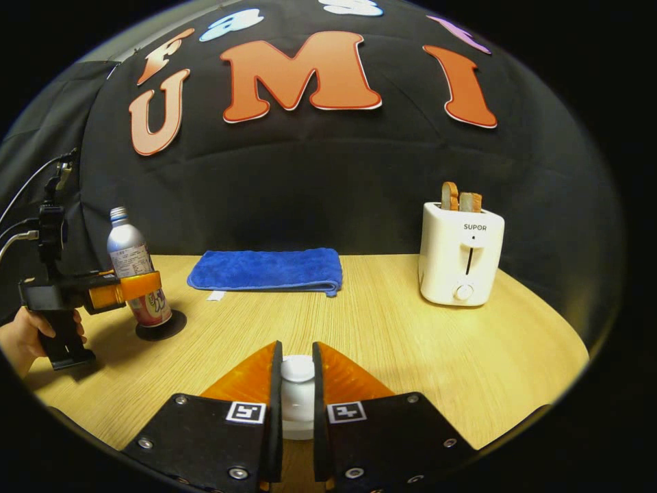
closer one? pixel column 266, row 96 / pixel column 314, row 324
pixel column 314, row 324
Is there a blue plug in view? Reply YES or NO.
NO
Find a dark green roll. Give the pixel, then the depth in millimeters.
no dark green roll in view
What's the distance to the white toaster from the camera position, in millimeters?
270 mm
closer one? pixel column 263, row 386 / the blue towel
pixel column 263, row 386
